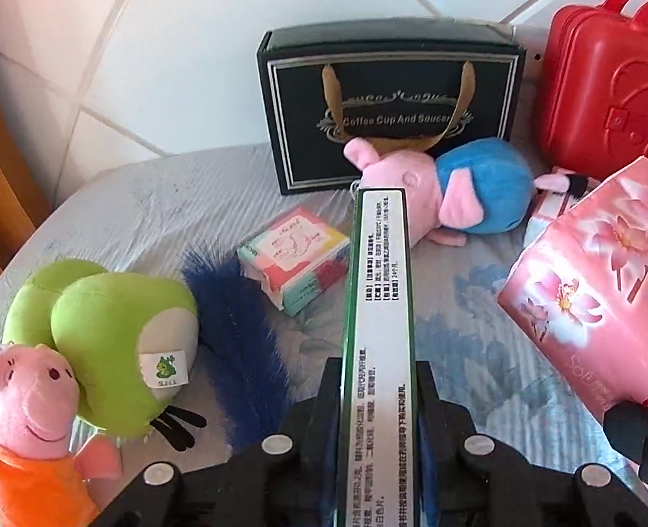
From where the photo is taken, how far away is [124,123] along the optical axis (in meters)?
0.520

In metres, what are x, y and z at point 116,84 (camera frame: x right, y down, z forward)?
(-0.314, -0.261, 0.472)

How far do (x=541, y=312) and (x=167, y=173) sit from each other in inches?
20.89

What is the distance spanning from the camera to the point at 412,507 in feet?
0.251

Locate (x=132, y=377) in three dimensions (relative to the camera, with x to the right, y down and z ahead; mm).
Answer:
(-131, 75, 232)

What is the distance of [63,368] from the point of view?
0.666 feet

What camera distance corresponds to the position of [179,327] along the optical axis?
261 mm

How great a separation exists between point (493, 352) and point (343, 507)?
0.830ft

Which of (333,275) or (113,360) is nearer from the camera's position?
(113,360)

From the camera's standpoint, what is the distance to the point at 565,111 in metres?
0.355

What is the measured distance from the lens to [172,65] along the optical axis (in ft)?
1.504

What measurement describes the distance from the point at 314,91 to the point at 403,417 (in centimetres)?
34.2

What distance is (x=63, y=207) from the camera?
523 millimetres

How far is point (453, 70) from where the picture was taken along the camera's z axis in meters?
0.342

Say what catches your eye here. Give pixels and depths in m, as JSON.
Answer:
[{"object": "dark blue feather", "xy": [243, 350], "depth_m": 0.311}, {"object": "flat green medicine box", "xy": [376, 382], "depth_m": 0.103}, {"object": "red toy suitcase", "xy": [639, 92], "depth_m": 0.291}, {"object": "small tissue packet", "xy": [296, 260], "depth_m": 0.330}, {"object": "black gift bag", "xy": [390, 98], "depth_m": 0.366}, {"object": "green plush", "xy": [122, 343], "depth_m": 0.232}]

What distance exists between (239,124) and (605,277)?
1.703 feet

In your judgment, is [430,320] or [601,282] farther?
[430,320]

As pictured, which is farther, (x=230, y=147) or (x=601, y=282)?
(x=230, y=147)
